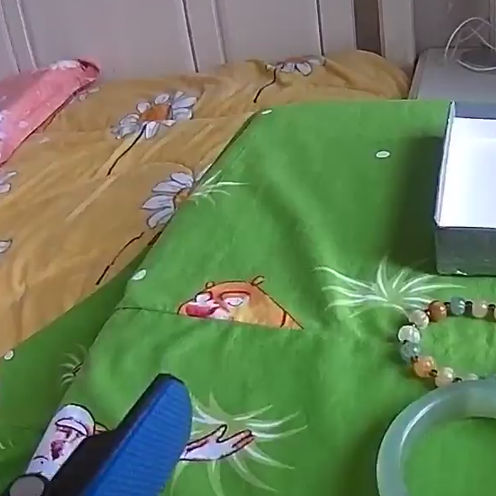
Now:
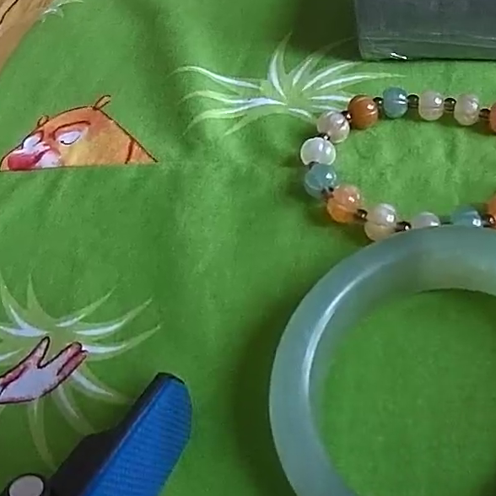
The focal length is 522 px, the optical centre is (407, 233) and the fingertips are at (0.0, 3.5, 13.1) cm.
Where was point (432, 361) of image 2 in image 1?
[467, 456]
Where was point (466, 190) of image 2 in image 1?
out of view
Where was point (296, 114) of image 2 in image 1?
[395, 308]
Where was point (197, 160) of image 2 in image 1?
[332, 333]
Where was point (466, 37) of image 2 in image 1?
out of view
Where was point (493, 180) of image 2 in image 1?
out of view
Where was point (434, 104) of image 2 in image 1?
[482, 308]
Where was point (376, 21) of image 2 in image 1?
[449, 252]
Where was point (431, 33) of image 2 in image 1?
[484, 260]
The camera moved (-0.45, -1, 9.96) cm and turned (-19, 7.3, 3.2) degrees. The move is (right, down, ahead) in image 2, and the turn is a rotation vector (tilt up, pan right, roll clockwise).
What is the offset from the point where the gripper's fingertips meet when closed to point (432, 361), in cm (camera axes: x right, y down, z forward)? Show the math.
In image 1: (467, 456)
Lens distortion: too large to triangulate
Depth by eye ≈ 12.0 cm
Right of the camera = (x − centre x) × depth / focal length = (432 − 407) × 12.0 / 522 = 0.6 cm
Down from the camera = (y − centre y) × depth / focal length = (361 − 233) × 12.0 / 522 = 2.9 cm
Offset = (right, down, depth) − fingertips = (0.6, 2.9, 12.0) − (0.0, 3.5, 13.1) = (0.6, -0.6, -1.1) cm
If I closed now, would that point be between the fingertips? yes
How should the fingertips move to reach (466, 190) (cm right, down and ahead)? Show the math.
In image 1: out of view, so can't triangulate
Depth by eye ≈ 14.7 cm
Right of the camera = (x − centre x) × depth / focal length = (466 − 407) × 14.7 / 522 = 1.7 cm
Down from the camera = (y − centre y) × depth / focal length = (190 − 233) × 14.7 / 522 = -1.2 cm
Offset = (right, down, depth) − fingertips = (1.7, -1.2, 14.7) − (0.0, 3.5, 13.1) = (1.7, -4.7, 1.6) cm
If I closed now, would that point be between the fingertips? no
